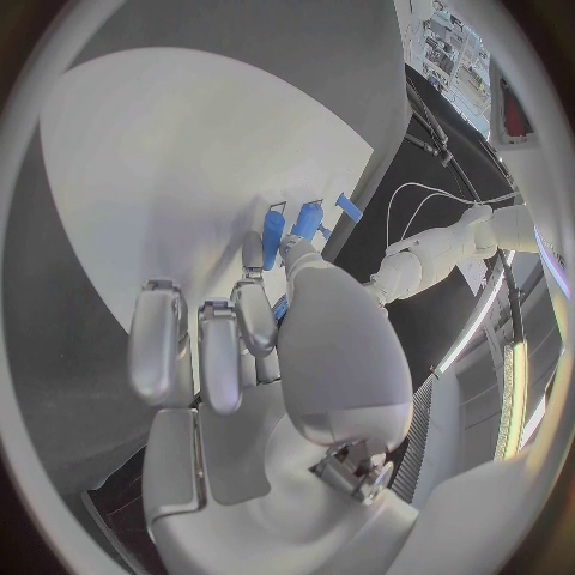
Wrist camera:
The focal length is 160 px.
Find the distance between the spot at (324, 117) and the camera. Looks like 102 mm.
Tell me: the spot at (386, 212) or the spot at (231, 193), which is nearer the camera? It looks like the spot at (231, 193) is nearer.
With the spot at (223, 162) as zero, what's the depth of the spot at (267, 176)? My estimate is 31 mm.
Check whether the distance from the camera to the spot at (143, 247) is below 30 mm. No
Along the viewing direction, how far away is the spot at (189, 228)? Its depth is about 81 mm.
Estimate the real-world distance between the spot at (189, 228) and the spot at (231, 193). It comes to 30 mm.
